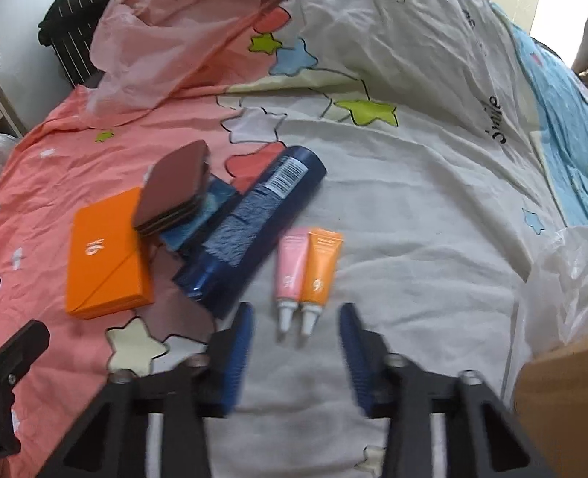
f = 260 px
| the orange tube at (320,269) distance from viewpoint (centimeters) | 17 |
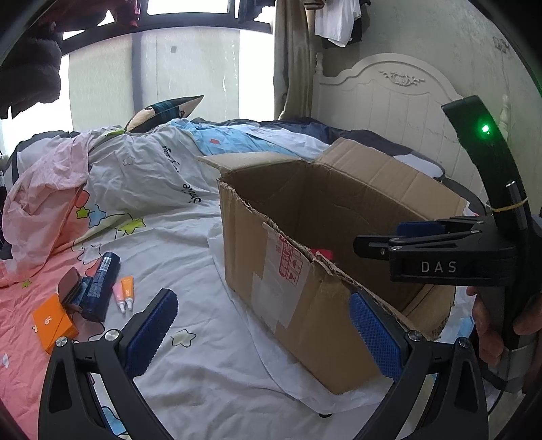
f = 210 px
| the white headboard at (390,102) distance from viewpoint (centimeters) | 92 |
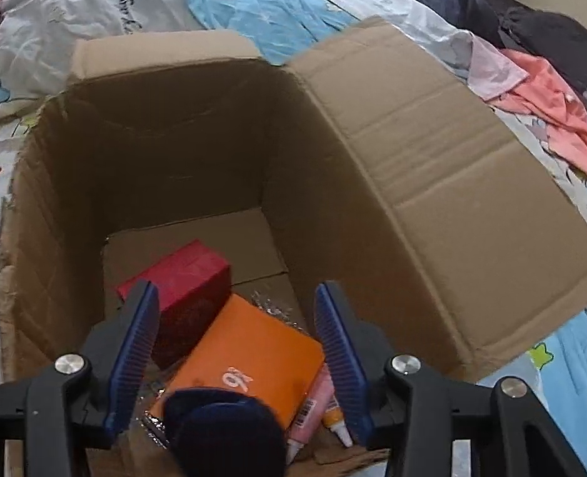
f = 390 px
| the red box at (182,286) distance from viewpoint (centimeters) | 22 |
